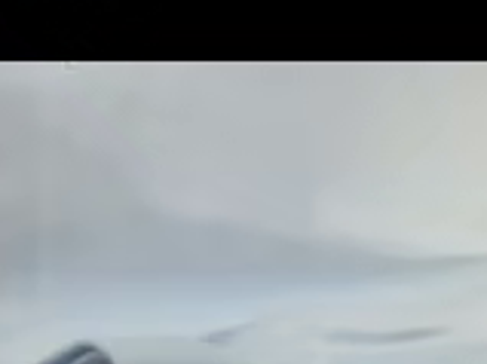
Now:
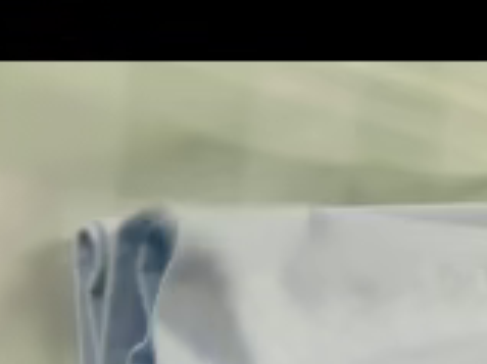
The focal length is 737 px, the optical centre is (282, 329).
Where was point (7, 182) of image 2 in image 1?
out of view
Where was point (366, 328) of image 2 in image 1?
out of view
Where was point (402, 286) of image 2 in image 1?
out of view
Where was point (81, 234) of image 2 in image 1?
out of view
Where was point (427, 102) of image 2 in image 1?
out of view
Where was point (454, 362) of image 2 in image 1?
out of view
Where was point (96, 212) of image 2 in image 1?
out of view
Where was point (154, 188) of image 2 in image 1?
out of view
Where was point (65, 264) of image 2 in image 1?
out of view
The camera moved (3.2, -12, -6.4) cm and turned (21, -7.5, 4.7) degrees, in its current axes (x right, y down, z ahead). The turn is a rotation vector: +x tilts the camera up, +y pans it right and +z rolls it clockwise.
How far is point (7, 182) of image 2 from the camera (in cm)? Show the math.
In image 1: out of view, so can't triangulate
Estimated depth: about 18.4 cm
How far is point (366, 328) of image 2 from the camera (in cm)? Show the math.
In image 1: out of view, so can't triangulate
Estimated depth: about 25.6 cm
